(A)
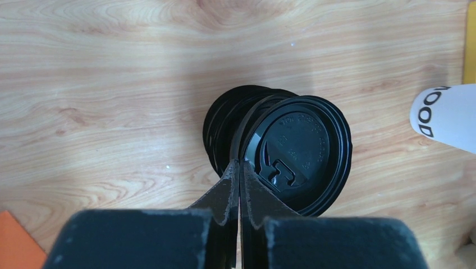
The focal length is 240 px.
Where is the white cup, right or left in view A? right
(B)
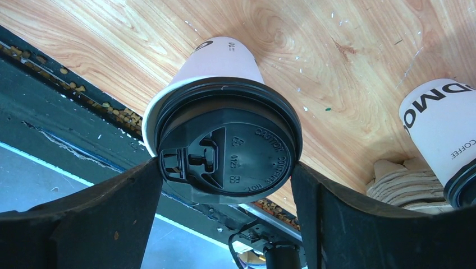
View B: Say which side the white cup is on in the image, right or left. right
